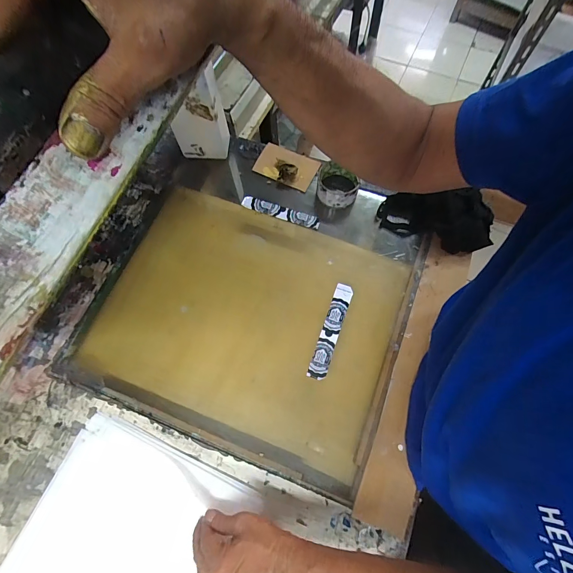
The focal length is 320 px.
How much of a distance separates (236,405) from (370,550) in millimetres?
281

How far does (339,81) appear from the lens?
0.758 feet

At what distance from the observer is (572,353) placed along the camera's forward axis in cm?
18.4

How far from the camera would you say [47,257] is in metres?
0.152

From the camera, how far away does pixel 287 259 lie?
63.3 cm

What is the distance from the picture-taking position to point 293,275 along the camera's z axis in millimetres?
617

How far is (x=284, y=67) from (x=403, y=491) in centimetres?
54.1

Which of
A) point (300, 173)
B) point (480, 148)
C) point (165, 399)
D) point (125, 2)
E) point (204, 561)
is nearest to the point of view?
point (125, 2)

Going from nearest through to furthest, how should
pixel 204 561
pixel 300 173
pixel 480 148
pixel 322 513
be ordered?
pixel 480 148 < pixel 204 561 < pixel 322 513 < pixel 300 173

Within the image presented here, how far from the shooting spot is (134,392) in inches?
20.73

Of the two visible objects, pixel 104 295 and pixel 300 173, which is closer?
pixel 104 295

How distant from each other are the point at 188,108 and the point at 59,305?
0.416 metres

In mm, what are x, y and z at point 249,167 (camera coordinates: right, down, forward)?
(-76, -246, 660)

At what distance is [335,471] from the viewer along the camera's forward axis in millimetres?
507

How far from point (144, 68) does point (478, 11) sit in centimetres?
235.5

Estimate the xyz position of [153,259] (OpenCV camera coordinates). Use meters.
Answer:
(-0.256, -0.052, 0.613)

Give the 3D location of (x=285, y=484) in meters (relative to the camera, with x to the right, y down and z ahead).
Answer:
(-0.002, 0.294, 0.473)

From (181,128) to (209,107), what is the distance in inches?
3.29

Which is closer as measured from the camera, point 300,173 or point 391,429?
point 391,429

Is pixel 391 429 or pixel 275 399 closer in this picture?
pixel 391 429

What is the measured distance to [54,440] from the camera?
49.7cm

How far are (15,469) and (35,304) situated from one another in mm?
522

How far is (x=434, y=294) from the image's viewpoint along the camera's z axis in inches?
21.97
